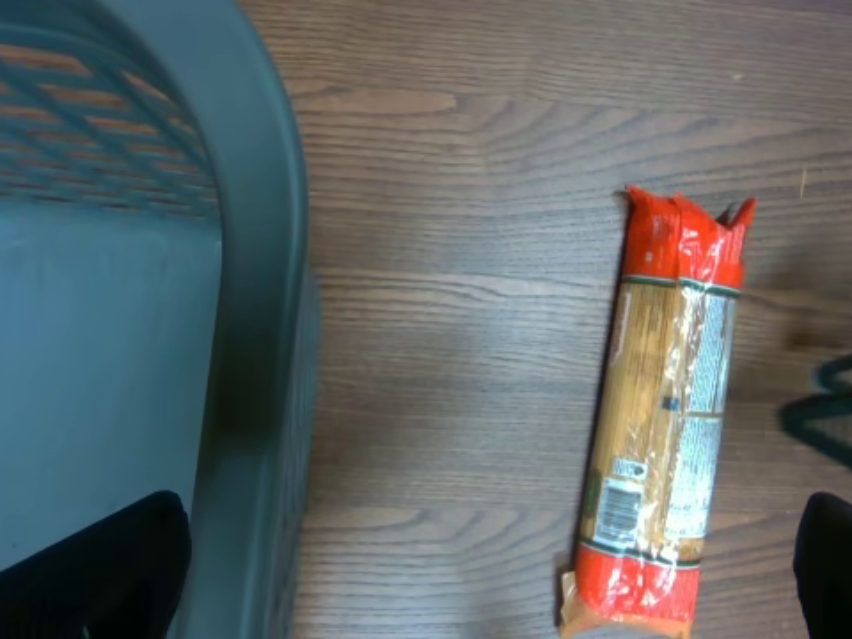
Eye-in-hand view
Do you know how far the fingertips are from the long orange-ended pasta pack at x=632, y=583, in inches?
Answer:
13.0 in.
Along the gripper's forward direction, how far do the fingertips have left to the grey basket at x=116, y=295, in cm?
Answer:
The grey basket at x=116, y=295 is 25.9 cm ahead.
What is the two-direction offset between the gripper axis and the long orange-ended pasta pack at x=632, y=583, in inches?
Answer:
Go 3.9 in to the right and 9.8 in down.
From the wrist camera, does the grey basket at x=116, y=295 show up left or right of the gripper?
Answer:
Left, no doubt.
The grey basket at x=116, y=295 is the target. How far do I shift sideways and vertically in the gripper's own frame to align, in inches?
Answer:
The sideways and vertical offset from the gripper's axis to the grey basket at x=116, y=295 is 9.1 in to the left and 2.8 in down.
